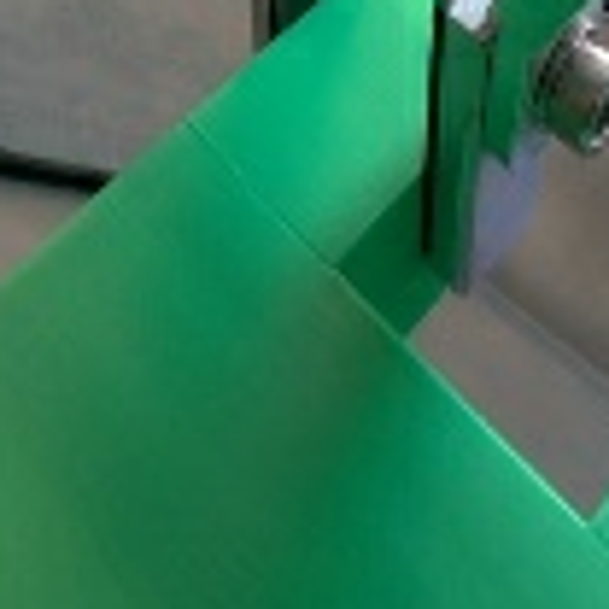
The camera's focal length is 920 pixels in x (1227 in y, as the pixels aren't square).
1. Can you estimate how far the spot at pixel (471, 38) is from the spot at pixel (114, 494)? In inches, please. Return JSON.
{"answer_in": 2}
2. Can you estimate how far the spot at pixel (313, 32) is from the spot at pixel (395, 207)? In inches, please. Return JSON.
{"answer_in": 1}
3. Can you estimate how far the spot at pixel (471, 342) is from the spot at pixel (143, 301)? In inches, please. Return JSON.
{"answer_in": 14}
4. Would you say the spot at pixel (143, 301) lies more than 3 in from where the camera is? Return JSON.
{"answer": true}
